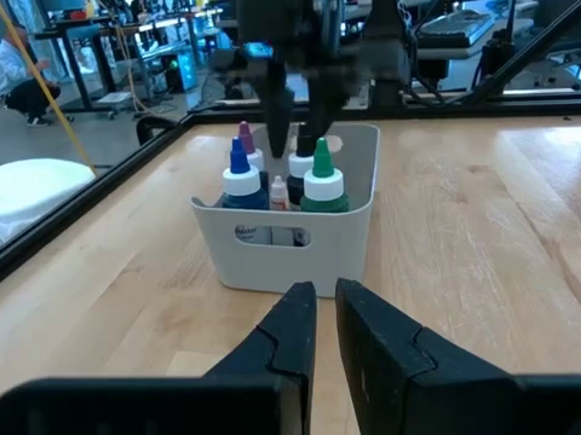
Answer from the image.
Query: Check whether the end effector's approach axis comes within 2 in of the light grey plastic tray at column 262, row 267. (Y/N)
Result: N
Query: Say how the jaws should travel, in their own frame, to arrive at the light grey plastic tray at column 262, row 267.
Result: 1.1 in to the left, 3.2 in down, 6.9 in forward
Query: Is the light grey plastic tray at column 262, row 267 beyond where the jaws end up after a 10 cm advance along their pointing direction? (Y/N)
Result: Y
